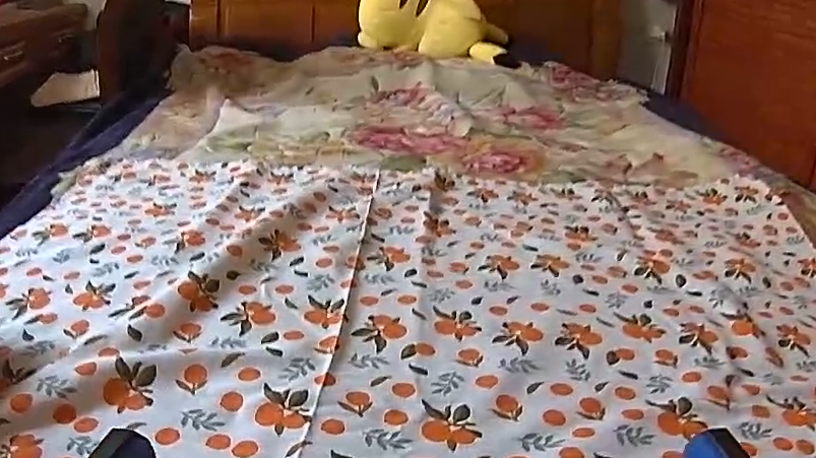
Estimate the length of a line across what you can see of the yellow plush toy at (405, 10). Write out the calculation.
True span ≈ 37.7 cm
Endpoints: (357, 4), (489, 21)
Apparent span = √((489 − 357)² + (21 − 4)²) = 133 px
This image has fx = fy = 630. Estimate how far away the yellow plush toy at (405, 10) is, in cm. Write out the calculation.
Depth = focal length × true span / apparent span = 630 × 37.7 / 133 = 178.6 cm
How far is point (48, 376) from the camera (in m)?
0.434
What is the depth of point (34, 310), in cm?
54.6
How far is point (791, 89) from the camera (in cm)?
122.8
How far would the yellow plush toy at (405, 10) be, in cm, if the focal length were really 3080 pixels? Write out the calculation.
Depth = focal length × true span / apparent span = 3080 × 37.7 / 133 = 873.1 cm
